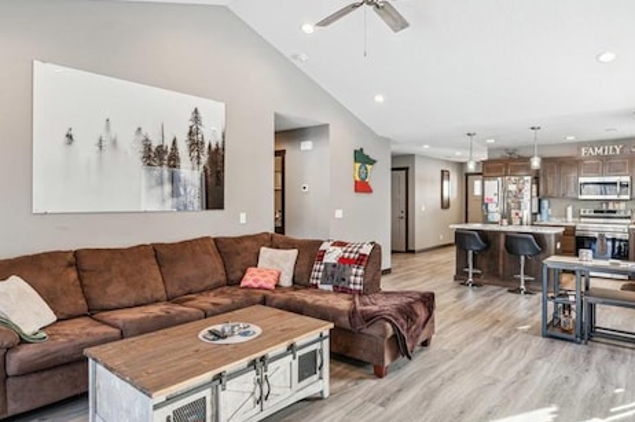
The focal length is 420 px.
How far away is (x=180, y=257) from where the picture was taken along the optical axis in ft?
13.2

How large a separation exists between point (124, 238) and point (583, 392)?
391 centimetres

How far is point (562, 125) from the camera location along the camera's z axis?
252 inches

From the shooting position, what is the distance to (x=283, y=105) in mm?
5390

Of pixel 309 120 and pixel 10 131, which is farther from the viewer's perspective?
pixel 309 120

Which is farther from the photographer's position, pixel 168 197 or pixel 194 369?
pixel 168 197

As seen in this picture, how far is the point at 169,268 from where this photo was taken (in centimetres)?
391

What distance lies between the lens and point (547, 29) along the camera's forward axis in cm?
394

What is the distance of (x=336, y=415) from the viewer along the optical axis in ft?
8.83

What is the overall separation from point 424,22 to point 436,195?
23.9 ft

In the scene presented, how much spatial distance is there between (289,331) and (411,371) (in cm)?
123

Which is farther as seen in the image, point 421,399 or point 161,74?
point 161,74

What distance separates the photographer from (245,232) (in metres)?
5.01

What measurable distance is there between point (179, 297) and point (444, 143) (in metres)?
6.19

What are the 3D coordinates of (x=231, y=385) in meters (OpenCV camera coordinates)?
(-0.46, 0.93, 2.30)

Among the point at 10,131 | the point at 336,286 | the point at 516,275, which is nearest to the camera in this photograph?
the point at 10,131

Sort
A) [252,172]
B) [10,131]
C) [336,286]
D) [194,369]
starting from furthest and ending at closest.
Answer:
1. [252,172]
2. [336,286]
3. [10,131]
4. [194,369]

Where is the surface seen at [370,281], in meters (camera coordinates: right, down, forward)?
(0.50, 0.65, 3.99)

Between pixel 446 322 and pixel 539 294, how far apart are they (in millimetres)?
2086

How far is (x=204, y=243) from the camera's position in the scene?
4.34m

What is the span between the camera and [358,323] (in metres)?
3.26

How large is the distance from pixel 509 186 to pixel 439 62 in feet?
13.8

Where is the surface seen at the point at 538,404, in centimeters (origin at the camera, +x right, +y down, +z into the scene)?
(145, 127, 282)
